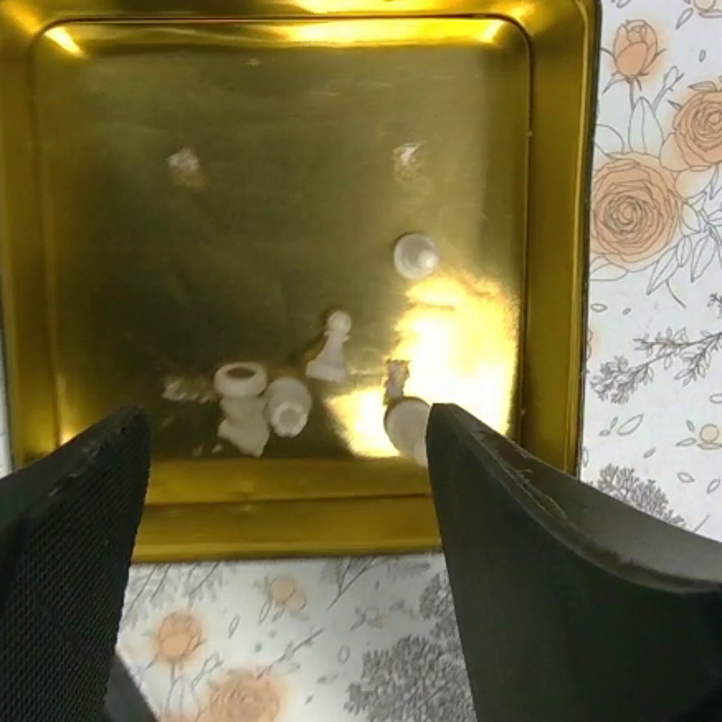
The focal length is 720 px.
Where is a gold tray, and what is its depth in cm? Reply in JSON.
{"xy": [245, 123], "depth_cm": 24.2}
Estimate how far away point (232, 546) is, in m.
0.22
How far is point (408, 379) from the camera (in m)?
0.26
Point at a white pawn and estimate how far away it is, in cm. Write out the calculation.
Pixel: (329, 362)
Endpoints: (326, 380), (330, 314)
Span in pixels = sqrt((330 - 326)^2 + (380 - 314)^2) = 66 px
Real span ≈ 2.4 cm
Depth = focal length * real span / span in pixels = 720 * 2.4 / 66 = 26.2 cm
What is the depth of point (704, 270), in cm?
26.3
